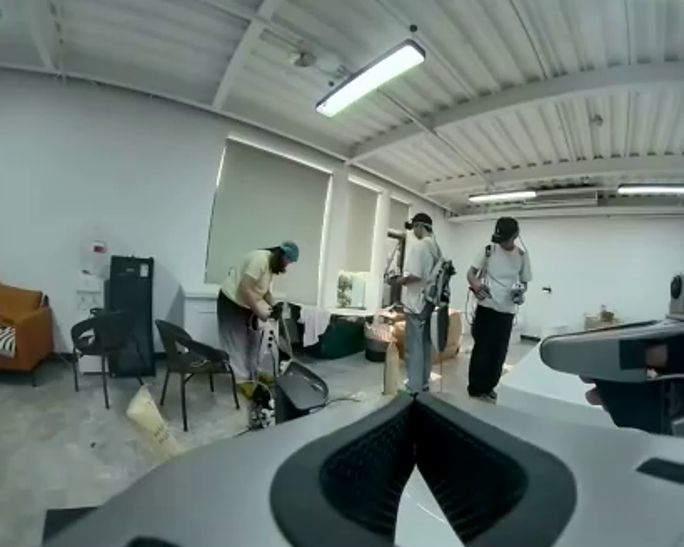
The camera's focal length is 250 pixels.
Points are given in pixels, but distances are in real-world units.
d(the point at [516, 376], the point at [224, 137]): 11.8 ft.
the point at [516, 376] camera distance: 3.8 ft.
the point at [372, 169] → the point at [406, 129] length: 3.6 ft.
the point at [254, 352]–the point at [239, 414] distance: 1.7 ft.
nearer item, the point at [239, 414] vs the point at [254, 352]: The point at [239, 414].
lens-to-point at [372, 169] distance: 12.1 ft.
the point at [406, 129]/the point at [477, 162] farther from lens: The point at [477, 162].
the point at [224, 137] depth estimate: 9.0 ft.
